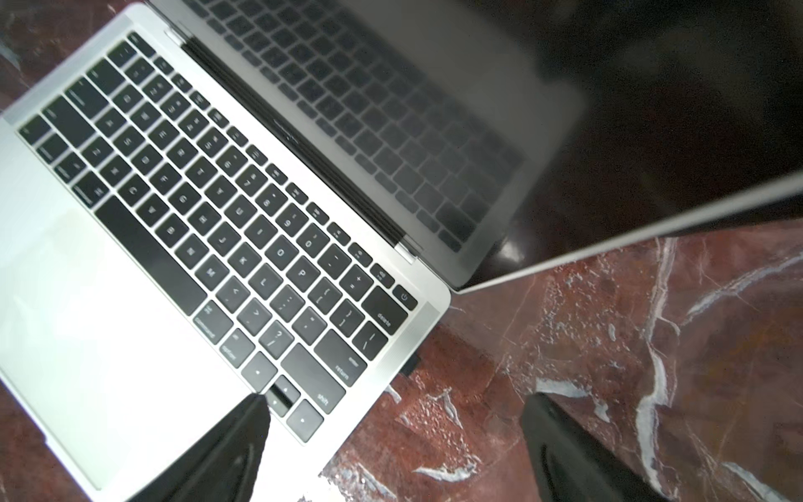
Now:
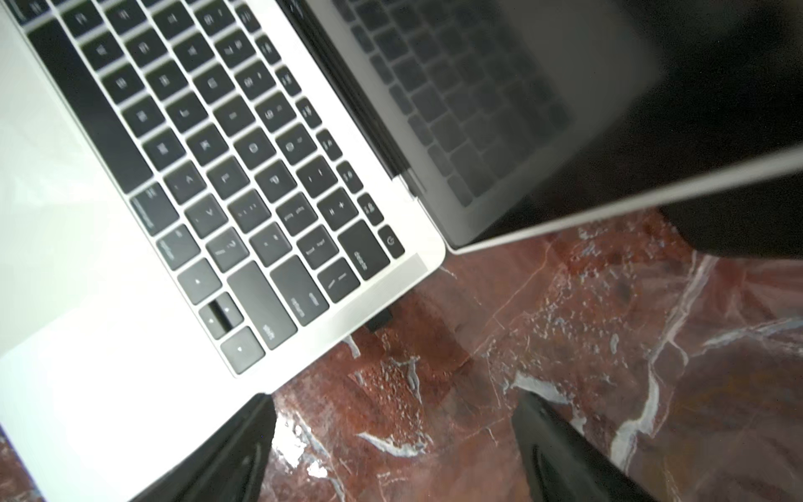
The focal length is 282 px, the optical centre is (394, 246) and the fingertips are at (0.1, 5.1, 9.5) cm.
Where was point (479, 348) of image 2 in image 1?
[499, 367]
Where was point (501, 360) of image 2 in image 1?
[520, 372]
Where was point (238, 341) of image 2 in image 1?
[299, 413]
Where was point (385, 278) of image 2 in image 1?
[407, 328]
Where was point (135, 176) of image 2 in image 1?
[194, 300]
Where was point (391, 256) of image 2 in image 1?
[407, 309]
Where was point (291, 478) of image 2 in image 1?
out of view
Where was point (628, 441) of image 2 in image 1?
[650, 415]
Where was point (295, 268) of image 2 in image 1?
[333, 340]
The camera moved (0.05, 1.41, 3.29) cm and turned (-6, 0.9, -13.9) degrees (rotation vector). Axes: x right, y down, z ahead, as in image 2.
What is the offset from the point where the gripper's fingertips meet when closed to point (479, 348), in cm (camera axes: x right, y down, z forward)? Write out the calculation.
In image 1: (499, 367)
Lens distortion: small, but non-square pixels can throw off triangulation
Depth by eye ~ 15.4 cm
Right of the camera ~ 4.6 cm
Down from the camera ~ 5.2 cm
From the fingertips = (right, down, depth) - fingertips = (4.6, 5.2, 15.4) - (0.1, 5.1, 9.5) = (4.5, 0.1, 5.9) cm
Would the fingertips close on that exact spot? no
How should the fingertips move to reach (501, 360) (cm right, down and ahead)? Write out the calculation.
In image 1: (520, 372)
Lens distortion: small, but non-square pixels can throw off triangulation
Depth by eye ~ 15.5 cm
Right of the camera ~ 5.9 cm
Down from the camera ~ 5.8 cm
From the fingertips = (right, down, depth) - fingertips = (5.9, 5.8, 15.5) - (0.1, 5.1, 9.5) = (5.8, 0.7, 6.0) cm
Would the fingertips close on that exact spot? no
